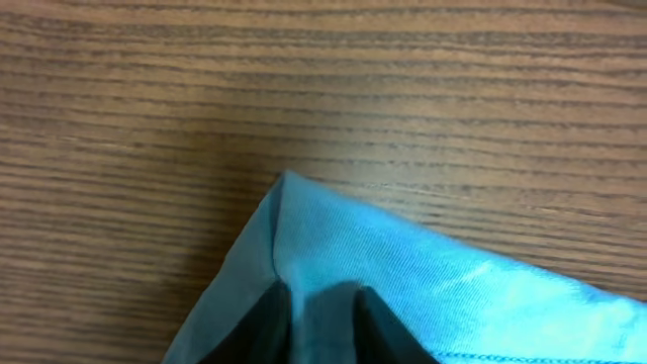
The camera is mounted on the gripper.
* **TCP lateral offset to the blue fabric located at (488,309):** Right 0.06 meters
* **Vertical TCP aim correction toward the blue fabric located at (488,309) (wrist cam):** Down
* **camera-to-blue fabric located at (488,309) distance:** 0.11 meters
